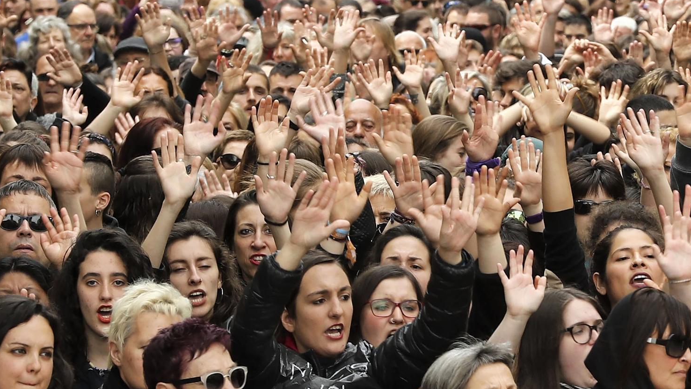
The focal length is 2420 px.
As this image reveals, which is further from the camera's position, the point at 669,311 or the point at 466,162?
the point at 466,162

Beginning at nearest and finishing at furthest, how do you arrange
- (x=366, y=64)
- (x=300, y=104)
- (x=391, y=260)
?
(x=391, y=260) → (x=300, y=104) → (x=366, y=64)

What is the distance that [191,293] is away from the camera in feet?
35.3

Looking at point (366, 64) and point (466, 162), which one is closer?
point (466, 162)

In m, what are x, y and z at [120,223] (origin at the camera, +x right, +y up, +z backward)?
(-1.15, -0.15, -12.36)

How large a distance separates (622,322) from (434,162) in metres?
4.59

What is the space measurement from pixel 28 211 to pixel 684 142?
3.52 meters

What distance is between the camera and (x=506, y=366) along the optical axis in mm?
8605

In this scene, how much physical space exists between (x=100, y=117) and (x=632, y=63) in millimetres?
4169

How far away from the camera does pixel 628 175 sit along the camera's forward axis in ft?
48.9

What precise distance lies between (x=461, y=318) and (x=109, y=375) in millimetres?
1333

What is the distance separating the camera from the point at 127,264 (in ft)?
33.5

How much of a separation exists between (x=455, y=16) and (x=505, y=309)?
474 inches

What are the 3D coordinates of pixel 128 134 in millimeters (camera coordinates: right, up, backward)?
(-1267, 350, -14174)

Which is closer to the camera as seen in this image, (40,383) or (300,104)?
(40,383)

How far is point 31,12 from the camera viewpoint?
955 inches

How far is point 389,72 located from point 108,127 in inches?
76.5

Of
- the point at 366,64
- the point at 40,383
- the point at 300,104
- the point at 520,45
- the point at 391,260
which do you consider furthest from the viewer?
the point at 520,45

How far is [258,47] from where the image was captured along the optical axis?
21.3 meters

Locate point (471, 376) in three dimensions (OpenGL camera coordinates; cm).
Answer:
(44, -63, -846)

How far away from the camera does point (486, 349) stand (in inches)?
340

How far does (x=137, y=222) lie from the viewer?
39.9 feet

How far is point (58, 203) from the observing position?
40.7 ft
